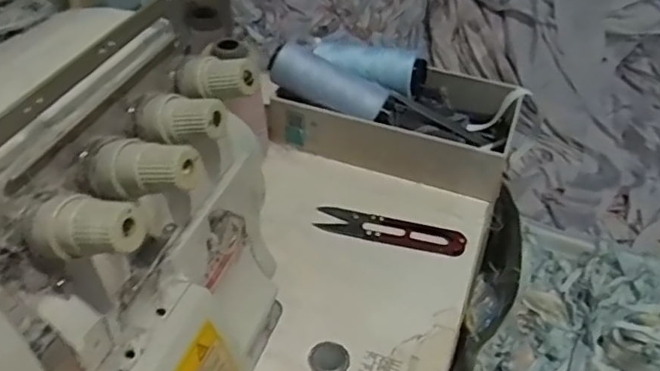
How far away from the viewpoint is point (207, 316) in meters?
0.304

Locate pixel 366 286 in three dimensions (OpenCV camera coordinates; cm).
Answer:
(2.7, 7.5, 45.0)

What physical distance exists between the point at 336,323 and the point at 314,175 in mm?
150

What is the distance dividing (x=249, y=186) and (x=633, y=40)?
225.7 cm

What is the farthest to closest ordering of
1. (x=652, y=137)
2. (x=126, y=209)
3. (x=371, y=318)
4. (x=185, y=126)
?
(x=652, y=137), (x=371, y=318), (x=185, y=126), (x=126, y=209)

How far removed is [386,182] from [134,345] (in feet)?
0.955

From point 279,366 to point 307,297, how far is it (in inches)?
2.34

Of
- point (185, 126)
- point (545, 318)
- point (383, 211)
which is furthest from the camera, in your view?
point (545, 318)

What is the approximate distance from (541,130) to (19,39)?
182.1 cm

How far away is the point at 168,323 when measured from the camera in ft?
0.938

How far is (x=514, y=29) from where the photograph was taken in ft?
6.603

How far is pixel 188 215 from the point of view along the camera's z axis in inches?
12.05

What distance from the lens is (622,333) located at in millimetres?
787

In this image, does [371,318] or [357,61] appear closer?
[371,318]

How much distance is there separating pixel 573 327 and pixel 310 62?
561 mm

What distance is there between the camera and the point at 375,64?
54.8 centimetres

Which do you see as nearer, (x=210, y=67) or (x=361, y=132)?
(x=210, y=67)

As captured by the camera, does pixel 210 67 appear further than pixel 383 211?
No

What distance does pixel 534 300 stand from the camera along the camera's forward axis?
86.3 cm

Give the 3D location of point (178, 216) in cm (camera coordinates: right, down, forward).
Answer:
(-7.4, 1.5, 29.8)

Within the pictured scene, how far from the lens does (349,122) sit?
0.513m

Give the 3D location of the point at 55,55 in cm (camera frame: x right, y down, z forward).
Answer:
(-11.5, -5.5, 25.9)

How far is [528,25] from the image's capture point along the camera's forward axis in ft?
6.718
